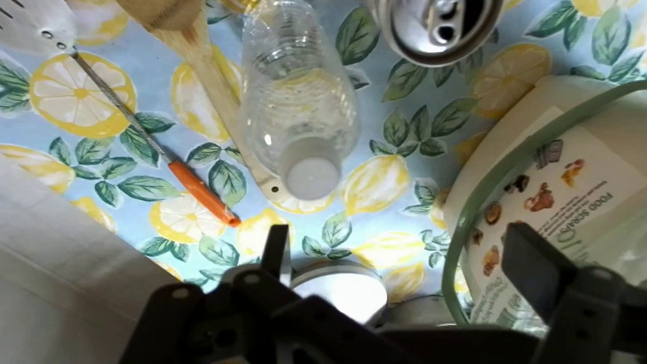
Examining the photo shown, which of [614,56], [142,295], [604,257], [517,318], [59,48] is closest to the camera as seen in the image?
[604,257]

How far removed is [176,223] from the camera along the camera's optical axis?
1.417 ft

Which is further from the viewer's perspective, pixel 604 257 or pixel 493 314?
pixel 493 314

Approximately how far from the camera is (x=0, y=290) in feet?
4.331

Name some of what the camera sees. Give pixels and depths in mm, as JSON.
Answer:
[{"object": "lemon-print counter", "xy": [376, 186], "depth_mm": 442}]

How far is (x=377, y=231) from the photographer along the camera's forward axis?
0.488 m

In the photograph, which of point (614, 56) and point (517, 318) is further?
point (614, 56)

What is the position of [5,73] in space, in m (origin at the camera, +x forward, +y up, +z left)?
(0.312, 0.084, 0.246)

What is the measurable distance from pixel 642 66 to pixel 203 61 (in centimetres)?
42.2

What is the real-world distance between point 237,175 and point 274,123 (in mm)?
226

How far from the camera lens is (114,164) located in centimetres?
37.5

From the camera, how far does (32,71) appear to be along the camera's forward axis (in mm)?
314

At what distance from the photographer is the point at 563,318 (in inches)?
3.50

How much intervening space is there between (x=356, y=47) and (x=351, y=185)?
0.152m

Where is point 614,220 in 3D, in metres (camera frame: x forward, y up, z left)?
(0.239, -0.023, -0.175)

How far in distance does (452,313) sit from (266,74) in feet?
1.063

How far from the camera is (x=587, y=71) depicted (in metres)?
0.394

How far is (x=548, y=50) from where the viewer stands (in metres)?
0.372
